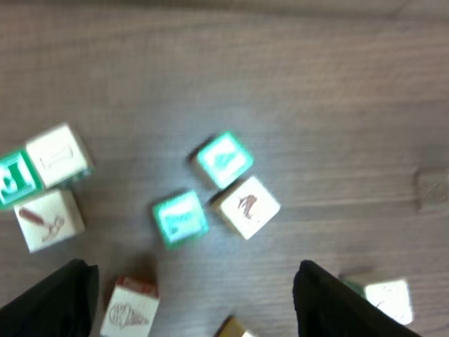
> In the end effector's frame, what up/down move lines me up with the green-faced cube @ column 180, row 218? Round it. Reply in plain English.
The gripper's vertical error to the green-faced cube @ column 180, row 218, expressed in its own frame, is 4 cm down.
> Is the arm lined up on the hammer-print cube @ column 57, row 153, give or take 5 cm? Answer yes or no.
No
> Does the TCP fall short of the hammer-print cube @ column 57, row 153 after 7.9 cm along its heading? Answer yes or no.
Yes
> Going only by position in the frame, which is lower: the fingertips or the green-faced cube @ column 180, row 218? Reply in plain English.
In the frame, the fingertips appear lower than the green-faced cube @ column 180, row 218.
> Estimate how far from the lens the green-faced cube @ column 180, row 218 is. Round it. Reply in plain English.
The depth at the green-faced cube @ column 180, row 218 is 20 cm.
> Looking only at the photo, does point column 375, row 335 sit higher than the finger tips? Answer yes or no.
No.
